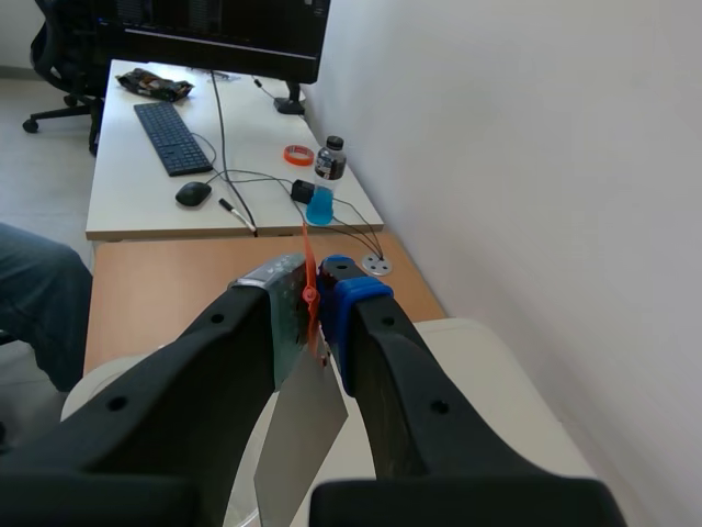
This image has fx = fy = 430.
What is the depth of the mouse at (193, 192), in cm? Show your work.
Real size ~ 7.4 cm
Opposite edges: (182, 204), (203, 183)
Size in pixels = sqrt((203 - 182)**2 + (204 - 183)**2) = 30 px
Depth = focal length * real size / size in pixels = 430 * 7.4 / 30 = 106.1 cm
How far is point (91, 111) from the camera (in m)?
2.294
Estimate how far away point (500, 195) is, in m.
0.793
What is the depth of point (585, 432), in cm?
65.8
